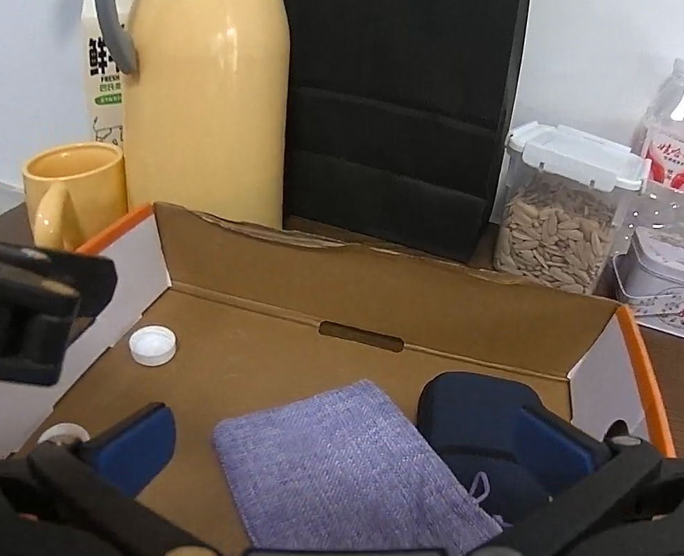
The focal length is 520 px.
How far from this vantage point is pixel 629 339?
265 millimetres

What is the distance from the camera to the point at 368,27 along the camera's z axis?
1.373ft

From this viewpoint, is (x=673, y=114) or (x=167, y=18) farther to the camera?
(x=673, y=114)

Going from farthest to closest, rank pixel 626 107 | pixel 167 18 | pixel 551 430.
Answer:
pixel 626 107 > pixel 167 18 > pixel 551 430

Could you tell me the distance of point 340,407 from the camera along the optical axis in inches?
11.20

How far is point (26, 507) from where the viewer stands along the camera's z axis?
0.074 metres

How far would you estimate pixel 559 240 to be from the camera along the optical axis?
0.406 m

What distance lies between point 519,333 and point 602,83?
300 millimetres

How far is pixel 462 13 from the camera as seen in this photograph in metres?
0.374

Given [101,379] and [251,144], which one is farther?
[251,144]

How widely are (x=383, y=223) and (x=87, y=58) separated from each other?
0.342 meters

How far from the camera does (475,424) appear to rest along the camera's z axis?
10.06 inches

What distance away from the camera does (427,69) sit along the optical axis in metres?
0.410

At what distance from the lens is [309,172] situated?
19.71 inches

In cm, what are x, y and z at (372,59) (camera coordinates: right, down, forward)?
(2.6, -19.1, 43.0)

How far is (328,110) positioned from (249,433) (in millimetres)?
314

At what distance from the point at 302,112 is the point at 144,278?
0.227 m

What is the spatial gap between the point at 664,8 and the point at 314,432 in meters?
0.488

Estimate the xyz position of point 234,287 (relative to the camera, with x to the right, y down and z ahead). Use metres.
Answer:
(-0.077, 0.006, 0.369)

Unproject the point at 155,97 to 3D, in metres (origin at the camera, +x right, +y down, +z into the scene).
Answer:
(-0.137, -0.133, 0.352)

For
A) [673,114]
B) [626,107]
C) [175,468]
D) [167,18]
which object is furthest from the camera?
[626,107]

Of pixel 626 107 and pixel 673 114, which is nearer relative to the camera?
pixel 673 114

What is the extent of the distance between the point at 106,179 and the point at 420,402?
1.000 feet
